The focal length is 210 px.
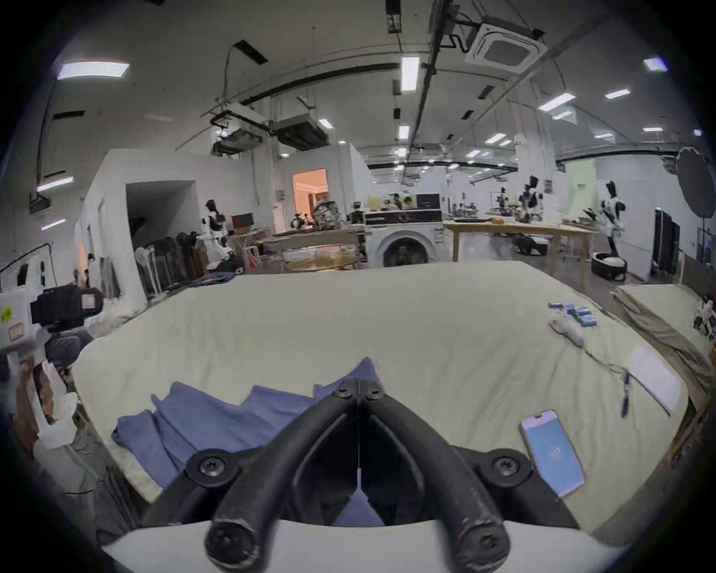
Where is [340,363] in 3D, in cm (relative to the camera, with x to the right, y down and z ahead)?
(-3.8, 16.4, 43.3)

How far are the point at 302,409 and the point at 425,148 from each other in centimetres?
957.5

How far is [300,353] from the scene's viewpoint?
0.473 metres

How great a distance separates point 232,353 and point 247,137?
245.86 inches

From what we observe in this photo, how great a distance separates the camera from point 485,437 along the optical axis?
22.0 centimetres

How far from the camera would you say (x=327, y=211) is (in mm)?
1751

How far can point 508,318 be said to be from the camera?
0.492m

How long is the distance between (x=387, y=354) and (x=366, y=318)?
0.177 metres

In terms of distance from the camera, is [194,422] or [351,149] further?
[351,149]

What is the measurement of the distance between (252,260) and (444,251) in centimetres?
408.3

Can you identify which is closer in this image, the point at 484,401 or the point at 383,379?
the point at 484,401

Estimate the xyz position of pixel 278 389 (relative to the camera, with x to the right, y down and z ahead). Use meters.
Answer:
(-0.157, 0.201, 0.366)

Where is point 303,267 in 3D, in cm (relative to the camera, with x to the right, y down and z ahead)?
(-49.1, -17.3, 187.7)

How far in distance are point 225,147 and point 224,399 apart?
6.689 meters

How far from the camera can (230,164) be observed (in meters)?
4.690

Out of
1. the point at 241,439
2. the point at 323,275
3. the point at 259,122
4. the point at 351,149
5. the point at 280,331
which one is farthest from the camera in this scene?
the point at 351,149

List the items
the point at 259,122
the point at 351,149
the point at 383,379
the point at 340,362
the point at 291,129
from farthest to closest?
1. the point at 351,149
2. the point at 291,129
3. the point at 259,122
4. the point at 340,362
5. the point at 383,379

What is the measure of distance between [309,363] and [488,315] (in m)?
0.496

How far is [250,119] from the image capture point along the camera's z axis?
10.789 ft

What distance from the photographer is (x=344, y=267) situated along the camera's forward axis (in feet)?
6.094

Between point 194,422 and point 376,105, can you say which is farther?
point 376,105

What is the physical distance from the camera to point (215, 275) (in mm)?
1161

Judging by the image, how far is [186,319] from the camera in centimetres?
66.6
